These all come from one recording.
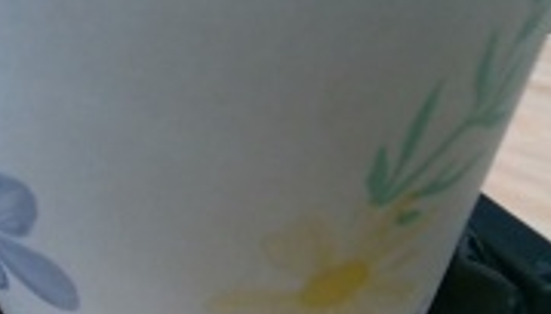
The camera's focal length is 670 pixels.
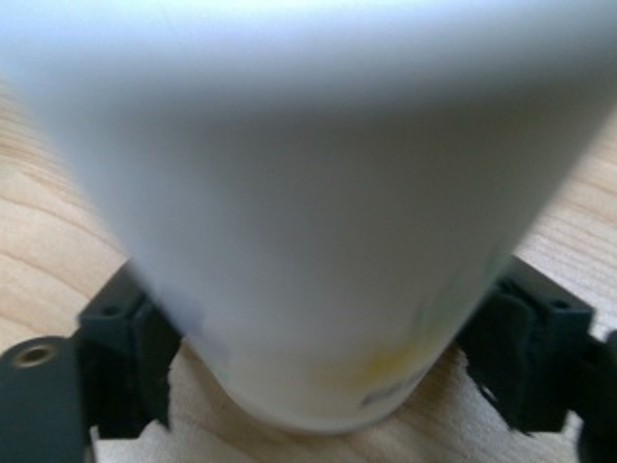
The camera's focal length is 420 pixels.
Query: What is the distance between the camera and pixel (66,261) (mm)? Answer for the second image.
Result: 114 mm.
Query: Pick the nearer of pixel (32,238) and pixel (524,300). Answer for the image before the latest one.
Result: Pixel (32,238).
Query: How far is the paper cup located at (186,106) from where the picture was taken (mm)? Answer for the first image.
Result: 42 mm.
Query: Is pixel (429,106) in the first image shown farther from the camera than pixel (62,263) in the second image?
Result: No.
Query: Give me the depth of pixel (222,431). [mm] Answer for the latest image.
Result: 94 mm.
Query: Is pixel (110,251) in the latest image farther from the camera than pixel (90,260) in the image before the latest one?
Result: Yes.
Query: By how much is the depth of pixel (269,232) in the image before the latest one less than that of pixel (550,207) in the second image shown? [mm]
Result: 69 mm.
